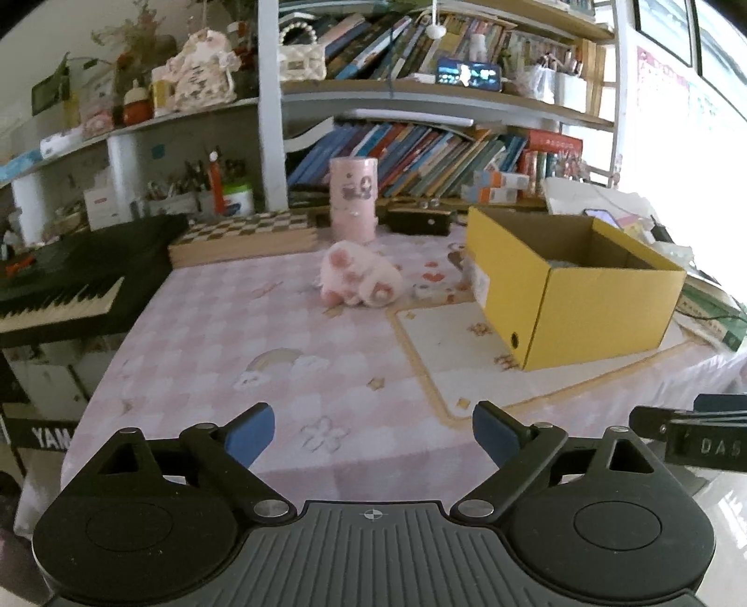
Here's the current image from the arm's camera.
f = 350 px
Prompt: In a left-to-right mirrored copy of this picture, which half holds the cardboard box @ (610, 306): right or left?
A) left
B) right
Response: A

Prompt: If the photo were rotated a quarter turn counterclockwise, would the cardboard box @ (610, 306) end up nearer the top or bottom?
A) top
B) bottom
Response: A

